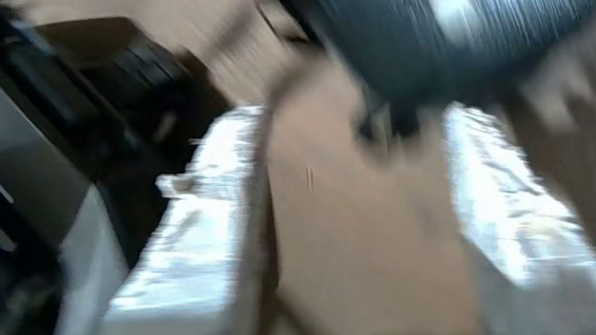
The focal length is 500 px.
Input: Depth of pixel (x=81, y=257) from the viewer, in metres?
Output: The depth is 0.408 m.
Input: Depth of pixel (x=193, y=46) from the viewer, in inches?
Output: 25.1 in, roughly.
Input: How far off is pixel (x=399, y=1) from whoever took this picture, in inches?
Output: 13.7 in from the camera.
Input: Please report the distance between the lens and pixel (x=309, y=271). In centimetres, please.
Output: About 65.1 cm.
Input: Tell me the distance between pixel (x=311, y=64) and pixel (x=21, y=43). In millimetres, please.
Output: About 291 mm apart.
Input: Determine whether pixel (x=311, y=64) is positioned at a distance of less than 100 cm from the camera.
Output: yes
